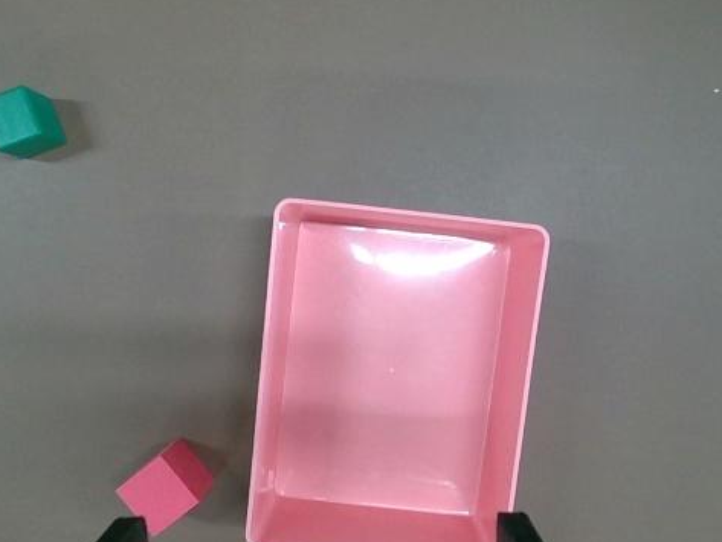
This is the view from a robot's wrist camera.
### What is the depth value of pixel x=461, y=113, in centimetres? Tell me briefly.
About 60.3 centimeters.

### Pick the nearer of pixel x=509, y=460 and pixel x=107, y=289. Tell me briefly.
Pixel x=509, y=460.

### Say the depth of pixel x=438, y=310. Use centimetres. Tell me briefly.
Somewhere near 60.9 centimeters.

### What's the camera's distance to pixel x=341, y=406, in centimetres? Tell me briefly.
Roughly 61.5 centimeters.

